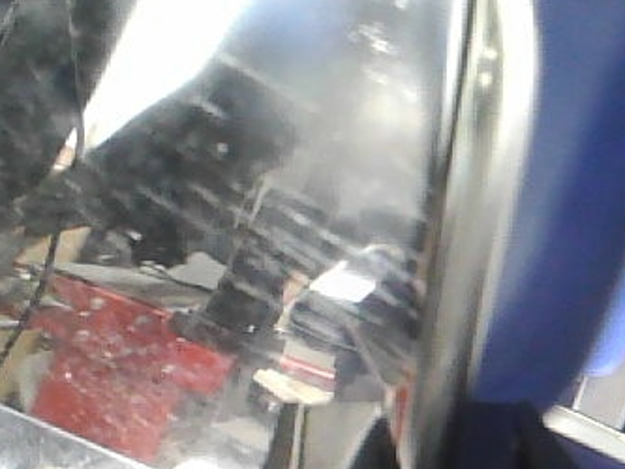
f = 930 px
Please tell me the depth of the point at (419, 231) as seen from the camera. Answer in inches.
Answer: 5.8 inches
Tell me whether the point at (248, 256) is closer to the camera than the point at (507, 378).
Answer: yes
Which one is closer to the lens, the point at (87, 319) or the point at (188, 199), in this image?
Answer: the point at (188, 199)
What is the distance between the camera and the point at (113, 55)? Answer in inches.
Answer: 7.0 inches
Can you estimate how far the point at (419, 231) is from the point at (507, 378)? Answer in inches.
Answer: 2.5 inches
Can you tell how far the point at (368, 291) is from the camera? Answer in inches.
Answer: 6.3 inches
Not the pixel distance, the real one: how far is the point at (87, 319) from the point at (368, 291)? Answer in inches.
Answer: 3.5 inches
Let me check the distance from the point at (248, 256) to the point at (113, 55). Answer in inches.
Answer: 1.8 inches
